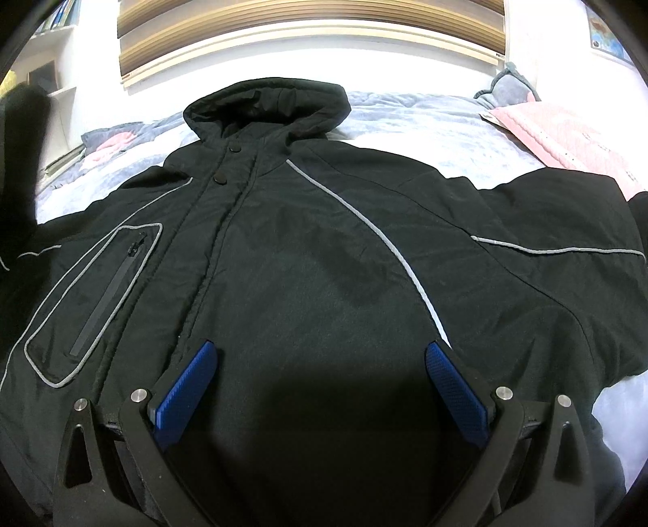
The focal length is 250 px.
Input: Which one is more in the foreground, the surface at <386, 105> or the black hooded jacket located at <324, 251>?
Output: The black hooded jacket located at <324, 251>
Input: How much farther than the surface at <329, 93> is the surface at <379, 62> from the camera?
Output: 26.4 centimeters
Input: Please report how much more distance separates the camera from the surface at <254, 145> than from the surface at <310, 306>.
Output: 15.1 centimeters
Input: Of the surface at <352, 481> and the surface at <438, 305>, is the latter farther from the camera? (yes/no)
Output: Yes
